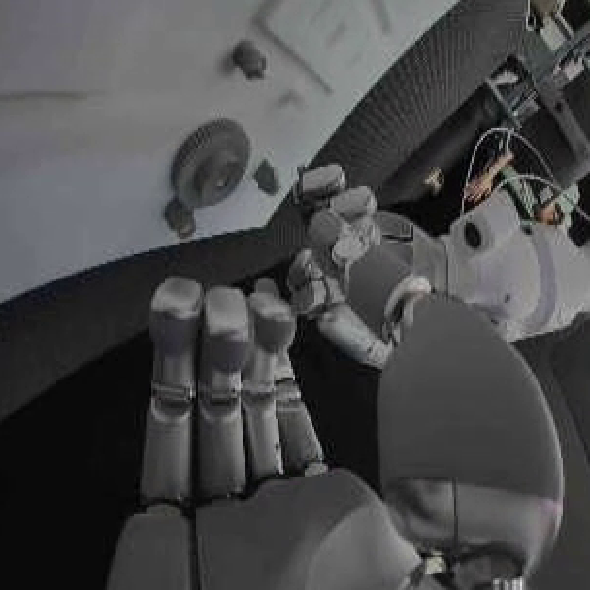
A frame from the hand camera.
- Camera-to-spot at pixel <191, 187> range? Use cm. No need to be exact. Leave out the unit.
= 17
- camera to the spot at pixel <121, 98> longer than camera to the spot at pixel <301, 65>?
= No.
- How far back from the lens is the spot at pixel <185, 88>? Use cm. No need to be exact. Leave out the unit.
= 12
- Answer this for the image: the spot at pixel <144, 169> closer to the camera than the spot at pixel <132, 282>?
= Yes.
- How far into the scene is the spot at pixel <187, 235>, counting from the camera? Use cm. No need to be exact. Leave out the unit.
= 19
